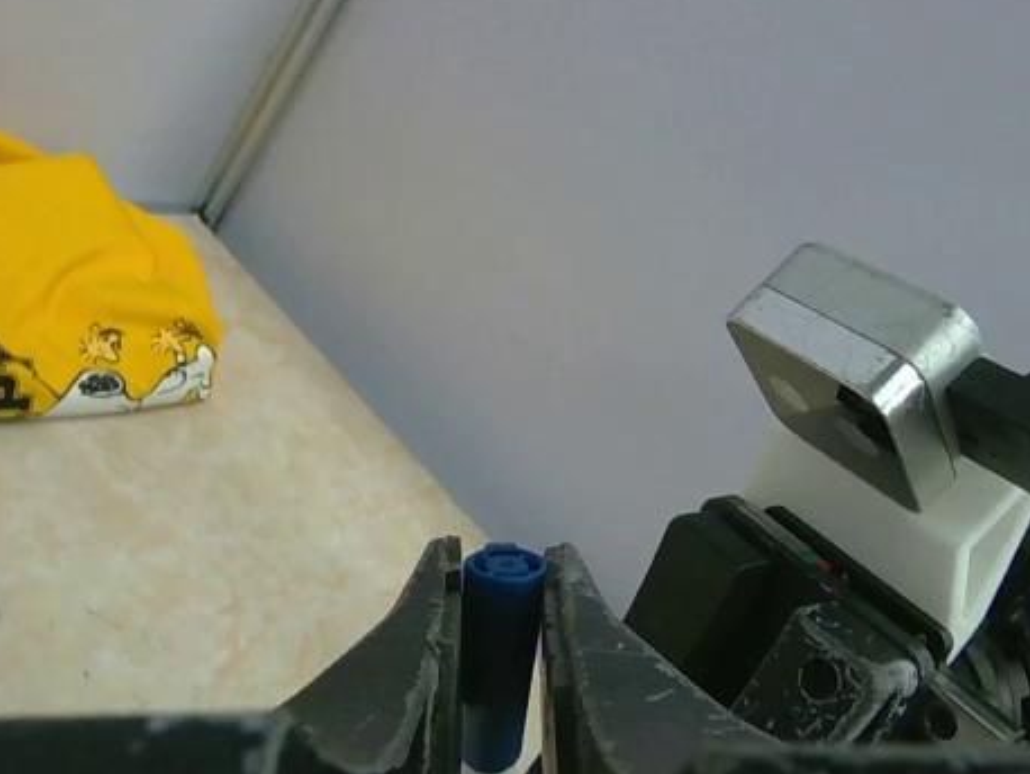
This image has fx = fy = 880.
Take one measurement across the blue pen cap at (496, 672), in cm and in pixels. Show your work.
Actual span ≈ 3.7 cm
Edges: (489, 773), (507, 546)
Span in the image = √((507 - 489)² + (773 - 546)²) = 228 px
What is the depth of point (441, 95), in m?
0.81
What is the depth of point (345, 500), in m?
0.73
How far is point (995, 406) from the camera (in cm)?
14.2
